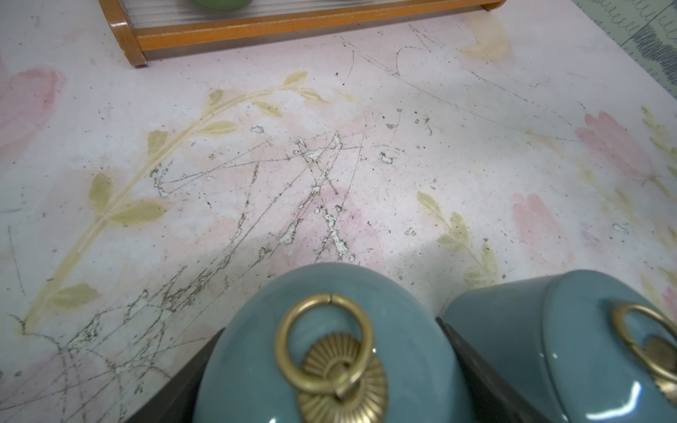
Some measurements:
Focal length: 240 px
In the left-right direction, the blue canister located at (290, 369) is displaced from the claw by 0.01 m to the left.
